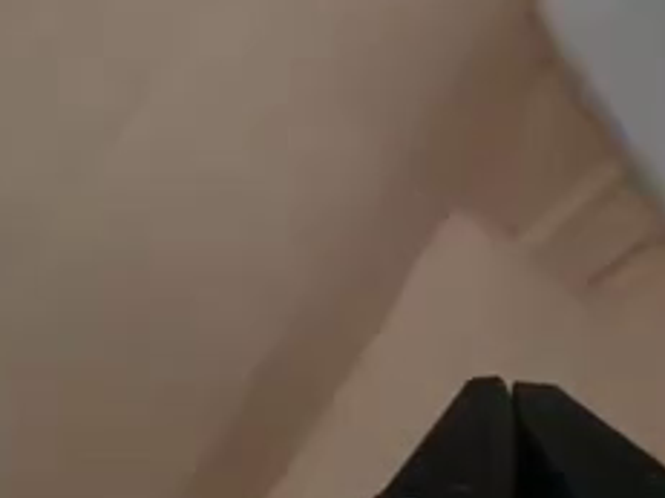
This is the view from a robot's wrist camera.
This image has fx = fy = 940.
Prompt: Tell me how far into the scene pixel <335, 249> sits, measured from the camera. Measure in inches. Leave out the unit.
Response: 7.0

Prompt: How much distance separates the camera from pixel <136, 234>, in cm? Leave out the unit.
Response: 16.7

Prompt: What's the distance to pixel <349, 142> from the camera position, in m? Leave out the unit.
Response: 0.179

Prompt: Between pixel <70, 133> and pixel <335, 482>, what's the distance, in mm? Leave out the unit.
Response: 78

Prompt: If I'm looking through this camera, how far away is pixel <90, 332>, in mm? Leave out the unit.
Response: 165

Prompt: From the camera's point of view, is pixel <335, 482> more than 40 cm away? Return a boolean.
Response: false

